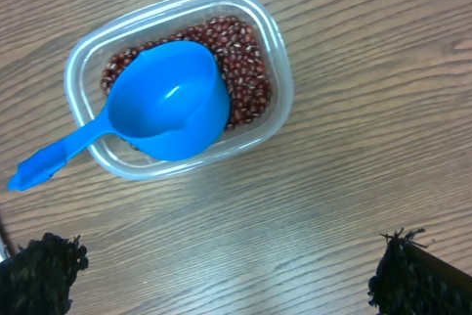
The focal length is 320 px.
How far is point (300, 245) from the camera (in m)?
0.329
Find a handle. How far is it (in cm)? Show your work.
Location: (50, 158)
Edges: (7, 188), (107, 122)
Apparent size = √((107 - 7)² + (188 - 122)²) = 120 px
True size ≈ 8.6 cm
Distance from the camera = focal length × true size / apparent size = 320 × 8.6 / 120 = 22.9 cm
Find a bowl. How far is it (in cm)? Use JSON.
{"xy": [151, 22], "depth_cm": 22.7}
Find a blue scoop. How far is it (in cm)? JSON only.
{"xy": [165, 111], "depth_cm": 26.7}
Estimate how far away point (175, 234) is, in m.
0.327
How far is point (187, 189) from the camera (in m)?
0.319
